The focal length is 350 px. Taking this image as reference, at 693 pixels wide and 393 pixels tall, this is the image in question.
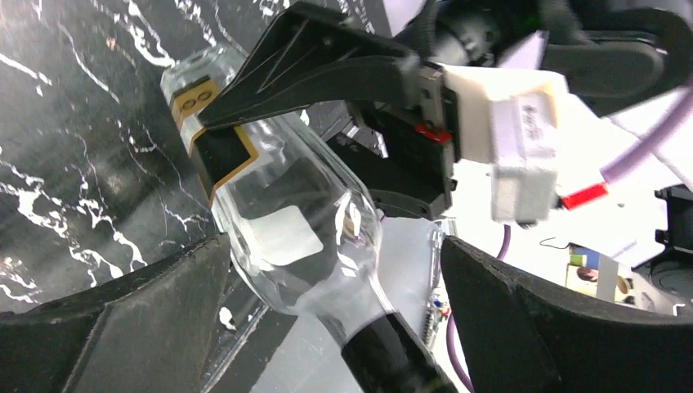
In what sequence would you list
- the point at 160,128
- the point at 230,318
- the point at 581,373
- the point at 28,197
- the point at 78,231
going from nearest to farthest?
the point at 581,373
the point at 28,197
the point at 78,231
the point at 160,128
the point at 230,318

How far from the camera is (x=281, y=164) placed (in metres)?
0.178

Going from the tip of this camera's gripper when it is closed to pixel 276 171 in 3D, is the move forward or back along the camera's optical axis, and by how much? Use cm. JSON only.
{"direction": "forward", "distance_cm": 2.8}

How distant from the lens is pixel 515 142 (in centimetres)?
13.3

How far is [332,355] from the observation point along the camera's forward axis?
479 millimetres

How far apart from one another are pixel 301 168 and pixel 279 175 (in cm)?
1.1

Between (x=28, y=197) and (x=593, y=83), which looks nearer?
(x=593, y=83)

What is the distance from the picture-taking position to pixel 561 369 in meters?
0.069

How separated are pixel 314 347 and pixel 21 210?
1.106 feet

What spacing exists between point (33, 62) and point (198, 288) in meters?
0.198

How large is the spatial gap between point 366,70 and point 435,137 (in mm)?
55

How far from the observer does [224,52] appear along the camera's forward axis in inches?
9.46

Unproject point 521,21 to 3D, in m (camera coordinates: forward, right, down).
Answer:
(0.209, 0.109, -0.106)

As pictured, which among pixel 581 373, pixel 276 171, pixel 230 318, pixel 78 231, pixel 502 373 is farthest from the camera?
pixel 230 318

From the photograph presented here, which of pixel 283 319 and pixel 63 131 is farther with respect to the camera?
pixel 283 319

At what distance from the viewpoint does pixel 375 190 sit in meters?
0.223

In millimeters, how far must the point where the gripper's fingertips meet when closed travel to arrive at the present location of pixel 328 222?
12

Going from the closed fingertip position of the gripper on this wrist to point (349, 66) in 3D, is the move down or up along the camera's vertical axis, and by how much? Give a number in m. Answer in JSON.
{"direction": "up", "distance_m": 0.075}

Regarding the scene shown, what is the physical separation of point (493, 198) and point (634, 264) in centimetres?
28.5

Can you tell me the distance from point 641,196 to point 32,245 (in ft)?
1.586

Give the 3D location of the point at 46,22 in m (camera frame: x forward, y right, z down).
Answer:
(0.212, -0.178, -0.107)

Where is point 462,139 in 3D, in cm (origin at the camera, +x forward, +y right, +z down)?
(17.5, 6.1, -3.0)

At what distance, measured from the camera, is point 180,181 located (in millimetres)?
289

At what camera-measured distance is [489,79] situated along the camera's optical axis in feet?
0.481

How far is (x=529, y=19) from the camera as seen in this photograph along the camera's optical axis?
21.0cm

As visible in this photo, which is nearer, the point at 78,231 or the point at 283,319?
the point at 78,231

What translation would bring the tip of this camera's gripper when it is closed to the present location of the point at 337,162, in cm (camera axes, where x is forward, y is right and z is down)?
(3.2, 0.1, -3.7)
